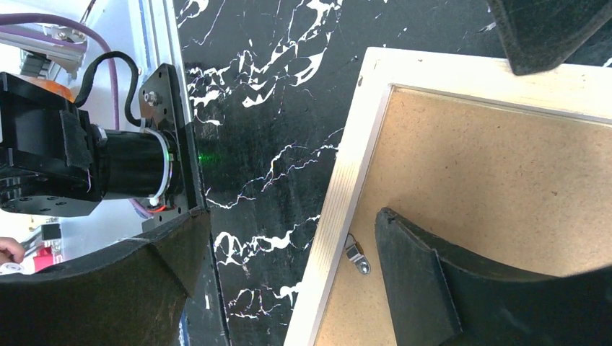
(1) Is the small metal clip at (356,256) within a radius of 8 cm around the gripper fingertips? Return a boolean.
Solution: true
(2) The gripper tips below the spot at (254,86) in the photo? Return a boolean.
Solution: True.
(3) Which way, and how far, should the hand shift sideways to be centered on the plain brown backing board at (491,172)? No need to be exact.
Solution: Probably 8 cm right.
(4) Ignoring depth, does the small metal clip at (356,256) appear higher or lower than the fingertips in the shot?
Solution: The small metal clip at (356,256) is lower in the shot.
